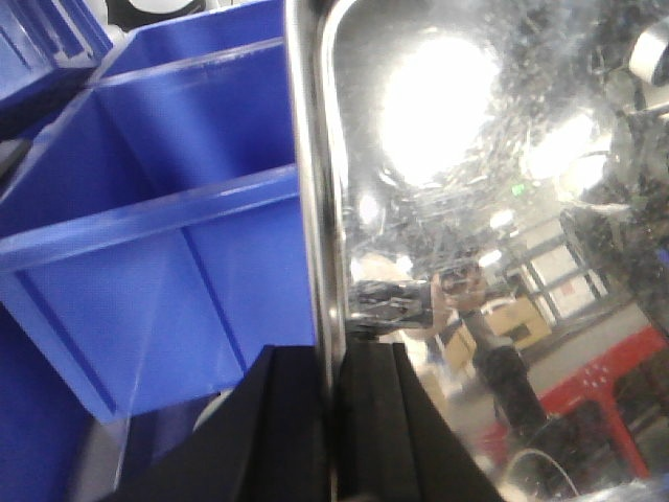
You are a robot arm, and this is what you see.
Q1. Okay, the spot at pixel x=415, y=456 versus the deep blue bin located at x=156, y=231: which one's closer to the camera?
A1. the spot at pixel x=415, y=456

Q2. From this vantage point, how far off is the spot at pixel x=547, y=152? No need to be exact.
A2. 151 millimeters

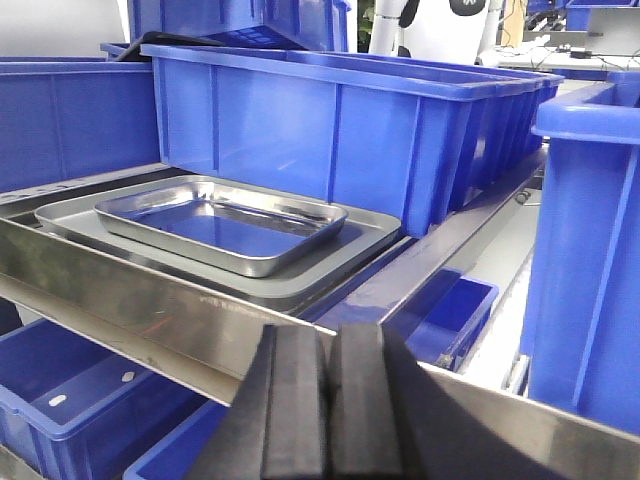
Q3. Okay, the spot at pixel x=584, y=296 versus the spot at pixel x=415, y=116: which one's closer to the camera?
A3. the spot at pixel x=584, y=296

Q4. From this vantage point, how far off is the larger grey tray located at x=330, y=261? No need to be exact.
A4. 442 millimeters

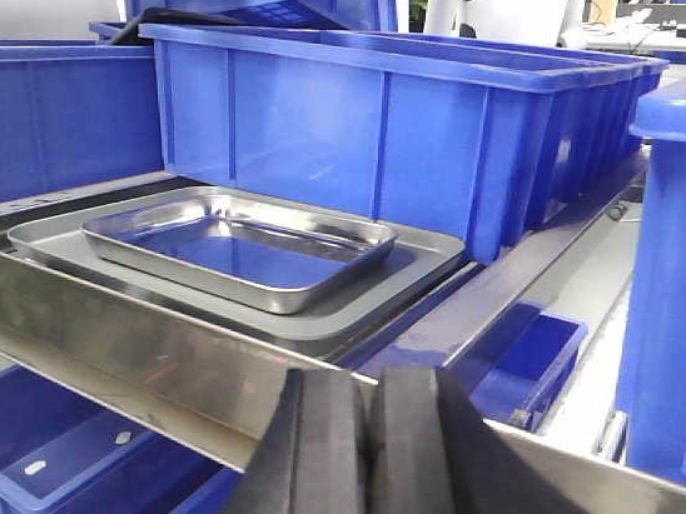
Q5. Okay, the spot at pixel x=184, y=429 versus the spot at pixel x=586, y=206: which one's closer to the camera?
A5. the spot at pixel x=184, y=429

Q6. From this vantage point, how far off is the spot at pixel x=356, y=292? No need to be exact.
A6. 453 millimeters

